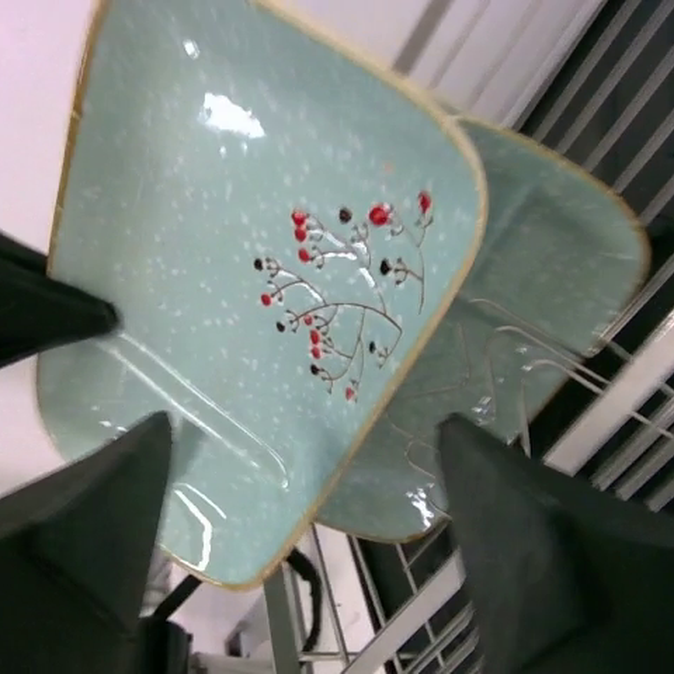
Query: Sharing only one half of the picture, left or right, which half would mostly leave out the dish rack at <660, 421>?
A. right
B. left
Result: B.
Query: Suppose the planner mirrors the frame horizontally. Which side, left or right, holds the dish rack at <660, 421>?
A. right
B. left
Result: B.
